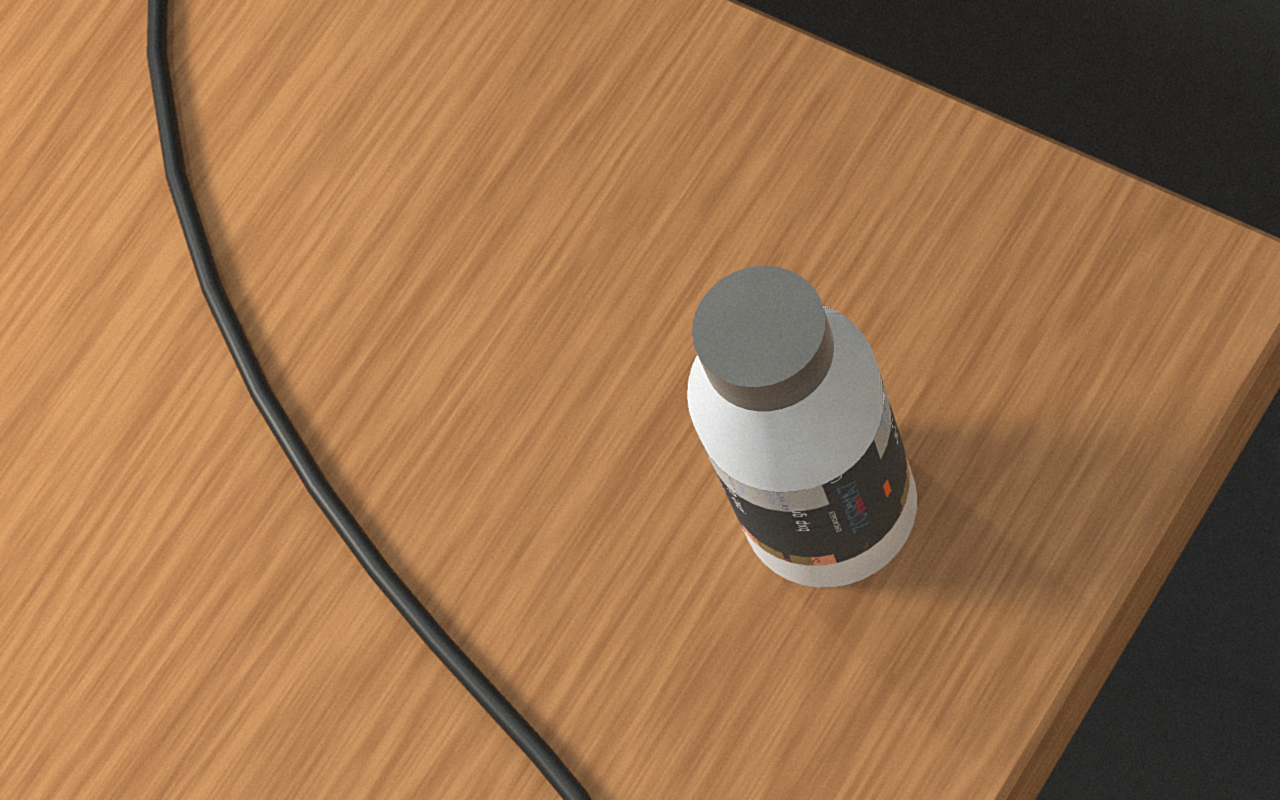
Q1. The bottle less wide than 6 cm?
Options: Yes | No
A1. Yes

